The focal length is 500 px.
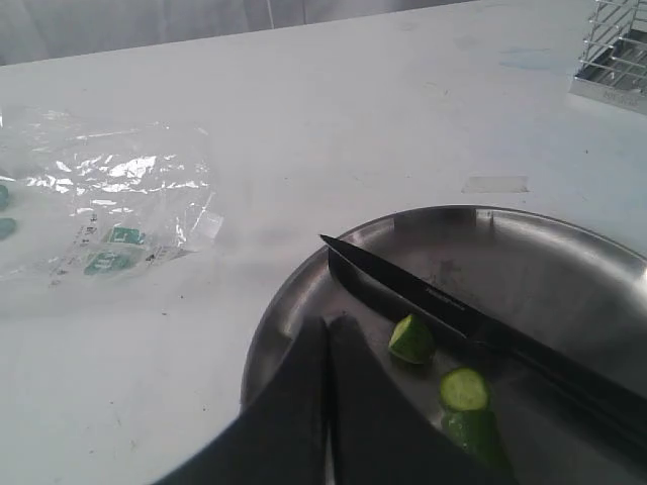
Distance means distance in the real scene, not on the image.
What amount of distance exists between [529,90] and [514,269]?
0.254 metres

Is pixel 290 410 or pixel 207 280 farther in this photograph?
pixel 207 280

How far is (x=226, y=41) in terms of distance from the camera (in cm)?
65.5

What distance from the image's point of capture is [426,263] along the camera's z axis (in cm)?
32.4

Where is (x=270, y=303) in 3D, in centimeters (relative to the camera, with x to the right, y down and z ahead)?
(-3.1, 5.0, 29.7)

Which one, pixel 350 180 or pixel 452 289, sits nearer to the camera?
pixel 452 289

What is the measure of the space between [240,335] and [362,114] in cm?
27.0

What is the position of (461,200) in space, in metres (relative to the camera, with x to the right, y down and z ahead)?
(0.104, -0.015, 0.371)

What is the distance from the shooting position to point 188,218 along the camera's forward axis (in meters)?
0.362

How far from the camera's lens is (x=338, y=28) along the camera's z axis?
0.660 metres

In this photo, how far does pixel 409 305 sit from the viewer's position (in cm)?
29.5

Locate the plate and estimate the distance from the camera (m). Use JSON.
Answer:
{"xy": [567, 273], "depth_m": 0.309}

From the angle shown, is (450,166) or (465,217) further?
(450,166)

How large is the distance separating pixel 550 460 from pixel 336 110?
35.3cm

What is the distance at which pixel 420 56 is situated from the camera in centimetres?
57.4

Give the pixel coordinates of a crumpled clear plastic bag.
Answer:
(112, 203)

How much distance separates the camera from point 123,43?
0.670m

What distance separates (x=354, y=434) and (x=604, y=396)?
22.3 cm

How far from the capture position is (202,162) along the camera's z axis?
0.415m

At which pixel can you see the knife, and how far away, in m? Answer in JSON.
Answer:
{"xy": [435, 302], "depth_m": 0.286}
